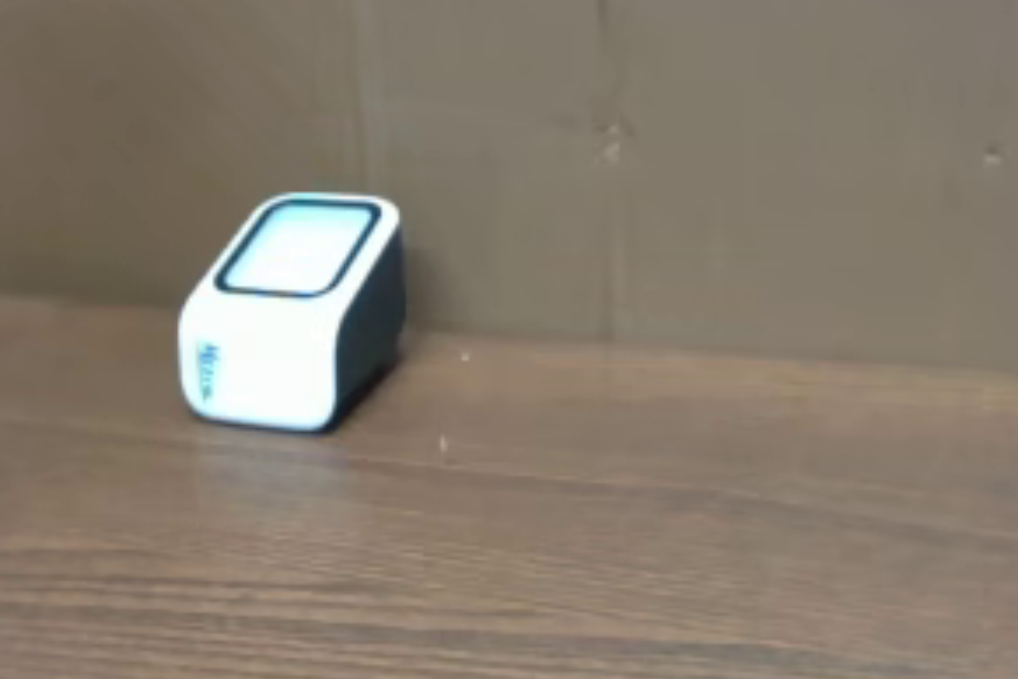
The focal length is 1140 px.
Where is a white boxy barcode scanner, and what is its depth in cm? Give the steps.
Location: (292, 323)
Edge pixels: (183, 311), (404, 311)
Apparent size = 404 − 183 = 221 px
Real size ≈ 11.5 cm
Distance from the camera = focal length × real size ÷ apparent size = 1140 × 11.5 ÷ 221 = 59.3 cm
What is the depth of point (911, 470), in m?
0.513
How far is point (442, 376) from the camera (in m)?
0.631
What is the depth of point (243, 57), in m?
0.673
